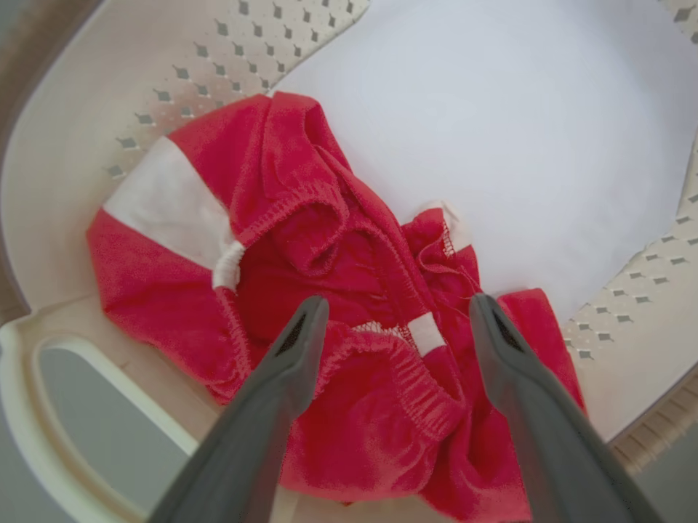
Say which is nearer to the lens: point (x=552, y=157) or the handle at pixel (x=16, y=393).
handle at pixel (x=16, y=393)

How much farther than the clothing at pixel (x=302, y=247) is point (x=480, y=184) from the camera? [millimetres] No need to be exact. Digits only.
33

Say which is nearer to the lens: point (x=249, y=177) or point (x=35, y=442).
point (x=35, y=442)

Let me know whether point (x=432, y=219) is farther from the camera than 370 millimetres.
No

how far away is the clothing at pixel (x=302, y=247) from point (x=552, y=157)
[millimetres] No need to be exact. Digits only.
141

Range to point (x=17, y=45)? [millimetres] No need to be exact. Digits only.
122

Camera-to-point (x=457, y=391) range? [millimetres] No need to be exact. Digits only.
137

